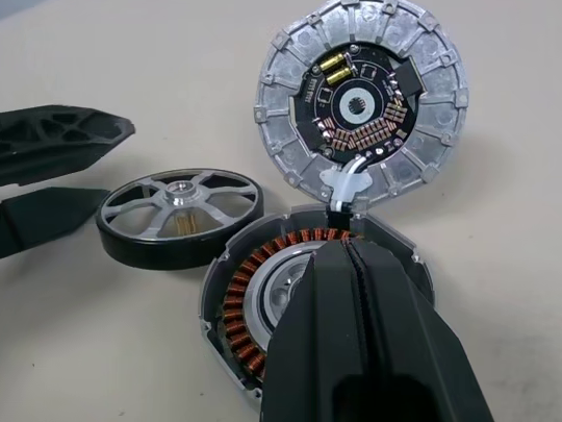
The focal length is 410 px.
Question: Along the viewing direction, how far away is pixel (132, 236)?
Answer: 18.5cm

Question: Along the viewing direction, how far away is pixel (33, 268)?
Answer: 22.4cm

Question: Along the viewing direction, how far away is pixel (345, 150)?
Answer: 18.8cm

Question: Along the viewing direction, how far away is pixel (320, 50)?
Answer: 17.7cm

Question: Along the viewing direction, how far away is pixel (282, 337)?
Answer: 6.6cm

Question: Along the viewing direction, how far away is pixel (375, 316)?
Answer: 6.6cm

